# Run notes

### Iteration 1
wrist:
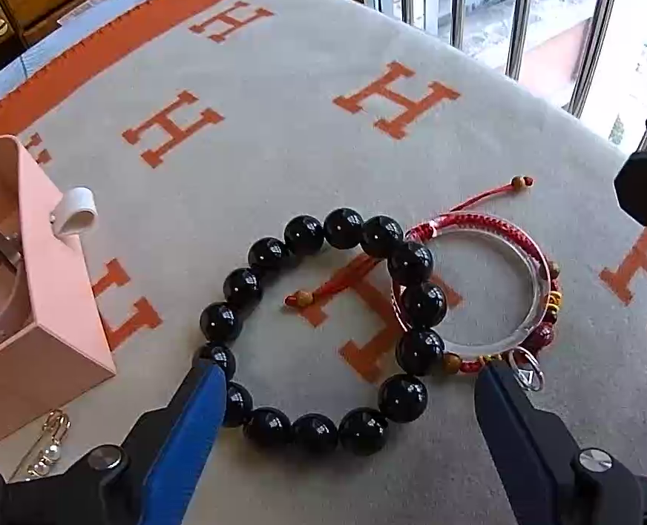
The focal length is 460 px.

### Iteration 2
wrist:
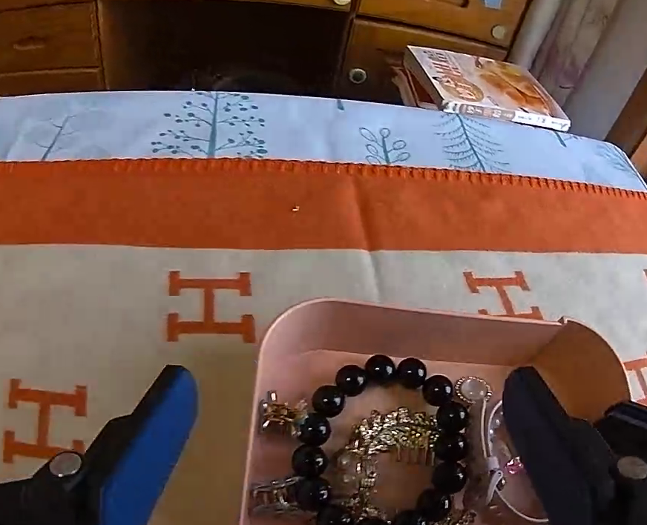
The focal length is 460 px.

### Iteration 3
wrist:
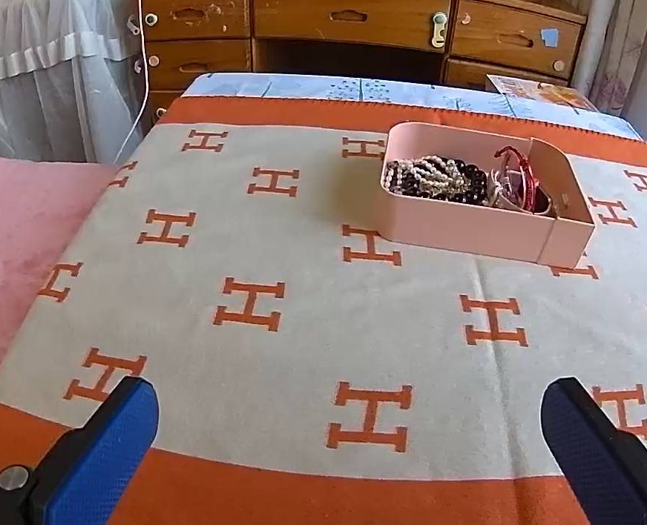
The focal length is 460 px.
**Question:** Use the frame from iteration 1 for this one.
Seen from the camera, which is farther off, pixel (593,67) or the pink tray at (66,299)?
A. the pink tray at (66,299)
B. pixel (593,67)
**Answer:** B

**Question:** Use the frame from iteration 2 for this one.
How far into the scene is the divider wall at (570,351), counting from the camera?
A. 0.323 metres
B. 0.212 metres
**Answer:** B

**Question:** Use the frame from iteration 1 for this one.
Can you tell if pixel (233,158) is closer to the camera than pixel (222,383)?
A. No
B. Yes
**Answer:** A

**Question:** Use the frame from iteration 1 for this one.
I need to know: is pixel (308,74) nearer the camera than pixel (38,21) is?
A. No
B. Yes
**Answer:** B

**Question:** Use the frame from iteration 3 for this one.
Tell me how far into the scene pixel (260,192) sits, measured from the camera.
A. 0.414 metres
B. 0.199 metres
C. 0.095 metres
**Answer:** A

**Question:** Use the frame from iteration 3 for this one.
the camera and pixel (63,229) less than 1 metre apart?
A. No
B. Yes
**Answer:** B

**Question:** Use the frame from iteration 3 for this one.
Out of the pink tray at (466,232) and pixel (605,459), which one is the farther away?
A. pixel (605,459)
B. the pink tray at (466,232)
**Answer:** B

